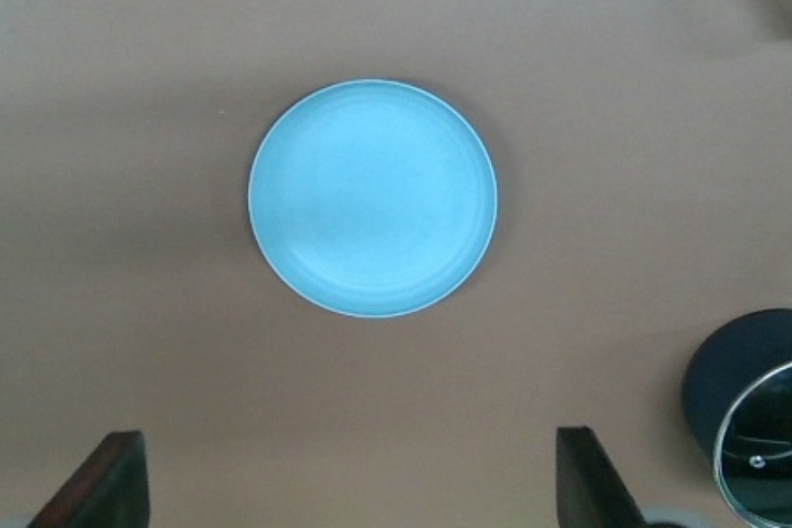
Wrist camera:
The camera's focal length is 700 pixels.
In the real world, how wide is the light blue plate at (373, 181)? Give it in mm. Return JSON.
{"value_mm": 203}

Give the depth of the light blue plate at (373, 181) relative to the camera. Give it in mm. Return JSON.
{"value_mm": 579}

